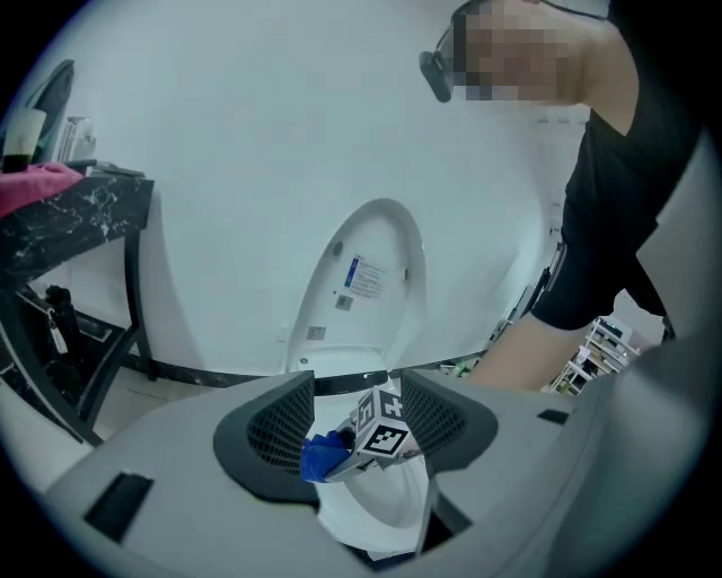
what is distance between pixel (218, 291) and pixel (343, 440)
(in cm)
40.9 cm
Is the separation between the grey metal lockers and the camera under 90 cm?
I don't see any grey metal lockers in this image.
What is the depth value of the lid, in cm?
48.7 cm
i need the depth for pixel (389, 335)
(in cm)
59.6 cm
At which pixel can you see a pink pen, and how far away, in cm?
This image doesn't seem to have a pink pen in it.
